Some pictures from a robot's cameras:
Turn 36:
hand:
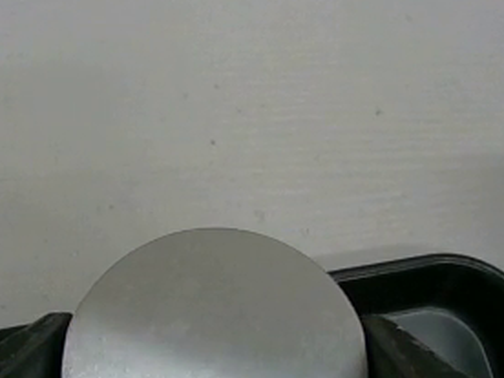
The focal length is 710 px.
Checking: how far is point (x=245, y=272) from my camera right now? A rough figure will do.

14 cm

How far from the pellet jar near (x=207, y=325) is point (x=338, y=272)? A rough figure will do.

15 cm

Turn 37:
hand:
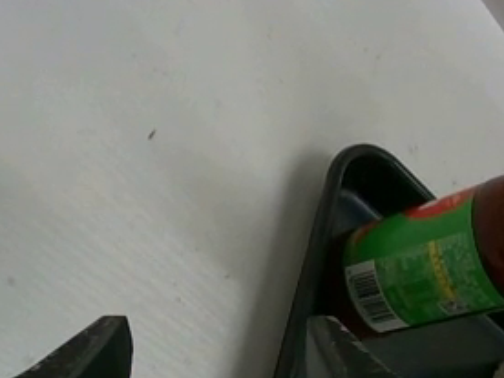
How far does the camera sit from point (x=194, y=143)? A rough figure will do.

31 cm

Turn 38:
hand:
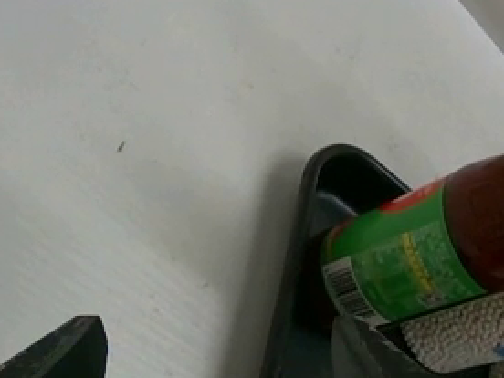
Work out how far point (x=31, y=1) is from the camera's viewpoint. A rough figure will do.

29 cm

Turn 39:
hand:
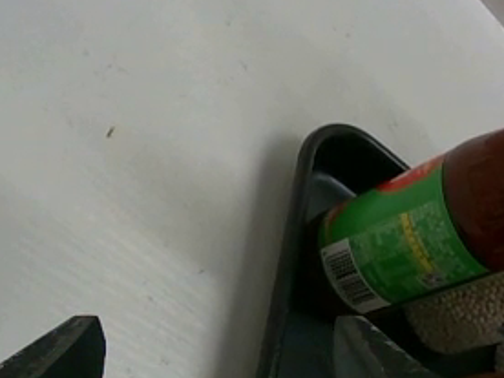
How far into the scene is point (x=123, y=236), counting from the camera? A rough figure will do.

27 cm

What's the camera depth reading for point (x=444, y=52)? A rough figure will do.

50 cm

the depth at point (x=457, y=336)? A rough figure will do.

35 cm

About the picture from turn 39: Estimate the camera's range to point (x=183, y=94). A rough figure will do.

32 cm

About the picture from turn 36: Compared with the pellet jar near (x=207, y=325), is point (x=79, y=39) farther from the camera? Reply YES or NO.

YES

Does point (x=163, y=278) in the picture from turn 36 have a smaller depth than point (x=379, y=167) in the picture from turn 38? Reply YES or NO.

YES

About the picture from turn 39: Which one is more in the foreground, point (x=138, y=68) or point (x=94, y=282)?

Point (x=94, y=282)

